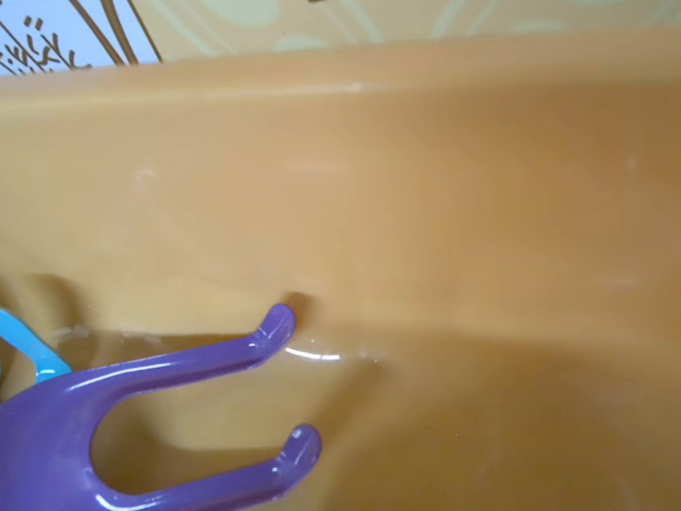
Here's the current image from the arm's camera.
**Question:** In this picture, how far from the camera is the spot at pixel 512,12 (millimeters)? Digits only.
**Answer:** 148

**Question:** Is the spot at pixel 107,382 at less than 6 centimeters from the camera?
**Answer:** no

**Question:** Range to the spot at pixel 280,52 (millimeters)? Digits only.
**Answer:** 171

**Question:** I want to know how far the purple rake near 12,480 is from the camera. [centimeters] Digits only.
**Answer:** 9.3

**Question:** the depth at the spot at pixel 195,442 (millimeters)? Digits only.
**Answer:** 107

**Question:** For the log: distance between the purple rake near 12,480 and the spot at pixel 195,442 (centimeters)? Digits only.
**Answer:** 4.1

